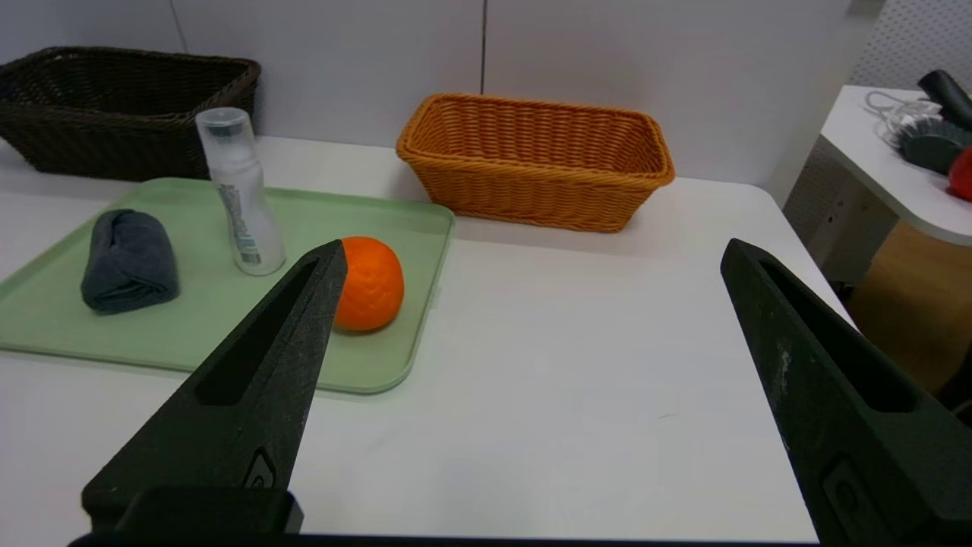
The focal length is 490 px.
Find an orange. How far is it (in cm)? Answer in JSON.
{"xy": [373, 295], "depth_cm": 38.3}
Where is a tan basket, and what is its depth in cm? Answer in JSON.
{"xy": [518, 184], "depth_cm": 51.6}
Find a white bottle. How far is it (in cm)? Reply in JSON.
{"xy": [224, 126], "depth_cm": 38.6}
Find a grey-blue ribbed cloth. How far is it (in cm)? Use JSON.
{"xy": [130, 282], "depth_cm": 41.4}
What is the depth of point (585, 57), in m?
0.605
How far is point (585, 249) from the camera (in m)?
0.532
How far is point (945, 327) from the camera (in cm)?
160.8
